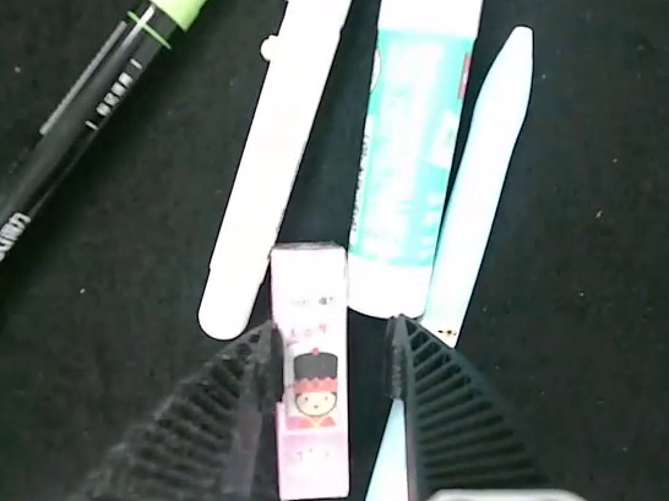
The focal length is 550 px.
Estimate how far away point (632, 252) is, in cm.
13.9
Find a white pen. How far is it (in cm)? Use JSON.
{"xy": [502, 101], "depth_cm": 12.5}
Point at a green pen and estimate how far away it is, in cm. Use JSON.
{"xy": [164, 12], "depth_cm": 11.4}
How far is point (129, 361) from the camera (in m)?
0.132
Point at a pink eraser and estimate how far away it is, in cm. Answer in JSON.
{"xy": [309, 270], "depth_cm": 12.6}
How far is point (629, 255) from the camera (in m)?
0.139
